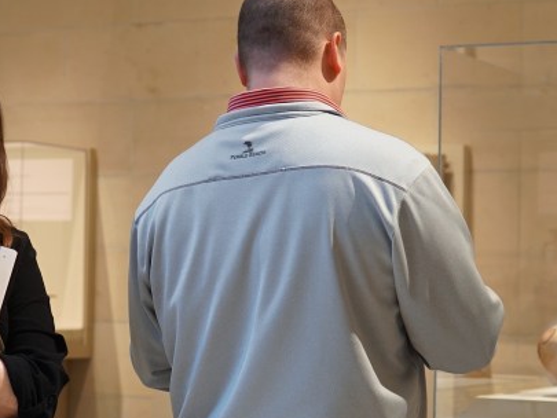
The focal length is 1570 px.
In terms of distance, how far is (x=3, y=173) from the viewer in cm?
282

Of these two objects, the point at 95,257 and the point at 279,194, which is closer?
the point at 279,194

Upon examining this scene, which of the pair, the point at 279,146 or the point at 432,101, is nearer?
the point at 279,146

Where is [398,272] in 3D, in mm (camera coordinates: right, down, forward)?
(199, 107, 2652)

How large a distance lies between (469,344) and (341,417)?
0.25 metres

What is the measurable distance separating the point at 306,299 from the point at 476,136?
6.92 feet

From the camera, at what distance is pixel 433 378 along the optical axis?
438 cm

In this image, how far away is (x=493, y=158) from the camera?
471cm

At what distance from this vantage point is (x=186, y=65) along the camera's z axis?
8.88 meters

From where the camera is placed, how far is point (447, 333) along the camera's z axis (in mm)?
2671

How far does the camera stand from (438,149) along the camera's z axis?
455 centimetres

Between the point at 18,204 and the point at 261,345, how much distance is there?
6290 mm

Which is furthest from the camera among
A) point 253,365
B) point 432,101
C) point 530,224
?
point 432,101

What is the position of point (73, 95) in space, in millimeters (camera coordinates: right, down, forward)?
(-1206, -671, 9219)

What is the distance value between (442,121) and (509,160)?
0.24 m

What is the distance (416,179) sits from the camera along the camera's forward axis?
267 centimetres

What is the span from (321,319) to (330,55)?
518 millimetres

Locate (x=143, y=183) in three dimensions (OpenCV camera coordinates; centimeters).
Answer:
(-77, -15, 895)

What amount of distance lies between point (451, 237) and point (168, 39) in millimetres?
6427

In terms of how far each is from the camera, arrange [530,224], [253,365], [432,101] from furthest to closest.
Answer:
[432,101], [530,224], [253,365]

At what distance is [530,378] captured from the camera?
440cm

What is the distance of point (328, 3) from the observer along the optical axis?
285cm

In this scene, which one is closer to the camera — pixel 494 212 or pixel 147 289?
pixel 147 289
